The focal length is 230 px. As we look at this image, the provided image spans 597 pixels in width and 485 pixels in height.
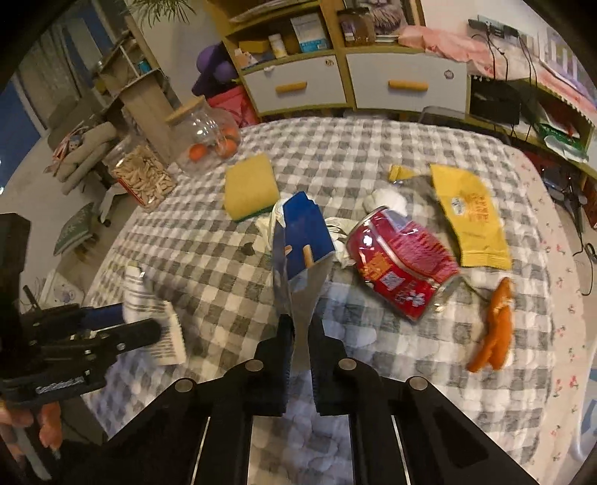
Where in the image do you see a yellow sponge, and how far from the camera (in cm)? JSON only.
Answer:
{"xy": [251, 191], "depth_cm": 23.2}

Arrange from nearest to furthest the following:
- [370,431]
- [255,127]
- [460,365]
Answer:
[370,431]
[460,365]
[255,127]

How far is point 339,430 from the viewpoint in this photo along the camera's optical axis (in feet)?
0.41

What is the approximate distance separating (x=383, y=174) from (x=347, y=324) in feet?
0.58

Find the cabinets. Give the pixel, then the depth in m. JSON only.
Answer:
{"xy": [351, 86], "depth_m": 0.547}

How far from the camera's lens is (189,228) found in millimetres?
281

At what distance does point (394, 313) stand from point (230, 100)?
0.99 meters

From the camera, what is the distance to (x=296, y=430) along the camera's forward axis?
13.3cm

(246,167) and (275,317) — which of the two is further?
(246,167)

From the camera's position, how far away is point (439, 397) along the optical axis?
5.5cm

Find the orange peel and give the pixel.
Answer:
(494, 328)

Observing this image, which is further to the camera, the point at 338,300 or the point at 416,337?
the point at 338,300

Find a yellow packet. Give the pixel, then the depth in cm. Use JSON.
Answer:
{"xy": [472, 220], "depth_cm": 16.1}

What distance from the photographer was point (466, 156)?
0.22 m

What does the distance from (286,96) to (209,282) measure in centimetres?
75.2

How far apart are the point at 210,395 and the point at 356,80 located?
777 mm

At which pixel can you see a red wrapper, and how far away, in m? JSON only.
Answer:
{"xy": [401, 257], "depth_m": 0.151}

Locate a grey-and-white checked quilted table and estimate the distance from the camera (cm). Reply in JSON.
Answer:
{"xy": [373, 157], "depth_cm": 26.2}

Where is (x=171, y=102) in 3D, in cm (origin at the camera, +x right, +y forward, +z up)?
(-87.7, 110.6, 109.5)

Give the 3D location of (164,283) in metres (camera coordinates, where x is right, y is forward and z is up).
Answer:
(-0.161, 0.240, -0.025)

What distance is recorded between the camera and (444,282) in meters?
0.12

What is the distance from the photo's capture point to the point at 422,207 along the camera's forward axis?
203 mm

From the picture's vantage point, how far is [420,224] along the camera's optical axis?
194mm
